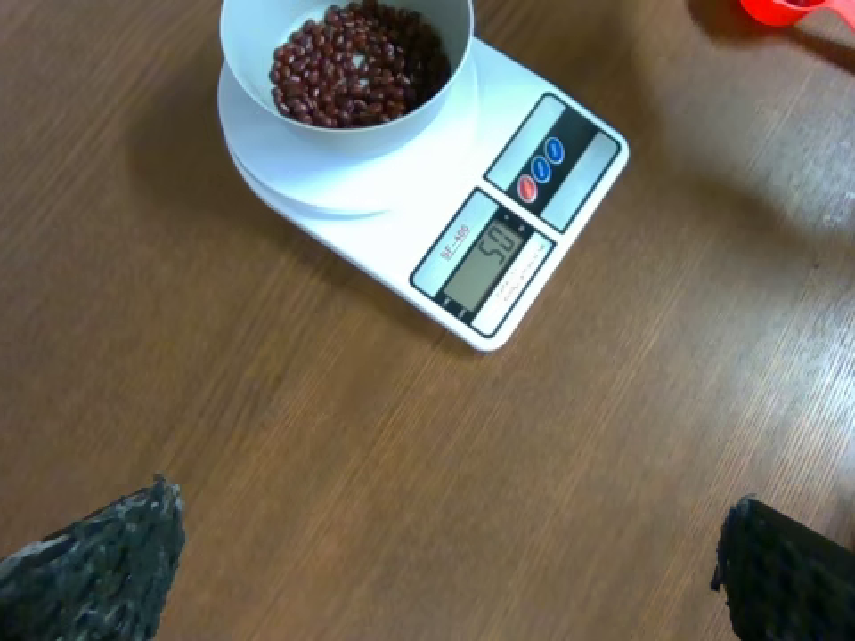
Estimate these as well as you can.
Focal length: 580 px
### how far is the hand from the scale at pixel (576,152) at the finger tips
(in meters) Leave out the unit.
0.282

